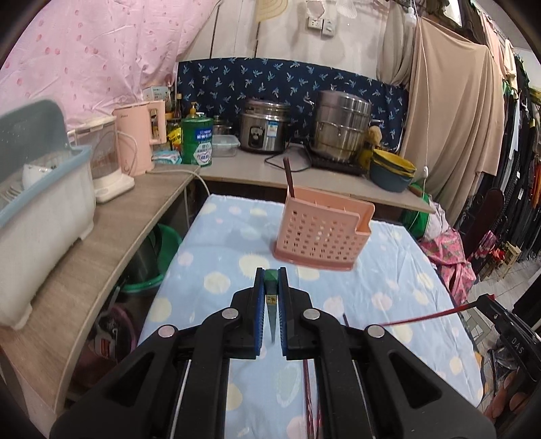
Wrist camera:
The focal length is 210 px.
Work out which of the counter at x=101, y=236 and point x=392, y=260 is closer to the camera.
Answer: The counter at x=101, y=236
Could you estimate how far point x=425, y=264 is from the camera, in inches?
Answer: About 18.8in
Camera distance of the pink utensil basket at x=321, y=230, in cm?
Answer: About 38.0cm
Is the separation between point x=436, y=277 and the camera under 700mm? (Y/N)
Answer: Y
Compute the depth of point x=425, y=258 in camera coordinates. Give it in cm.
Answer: About 50.1cm
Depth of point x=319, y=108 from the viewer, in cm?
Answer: About 83.4cm
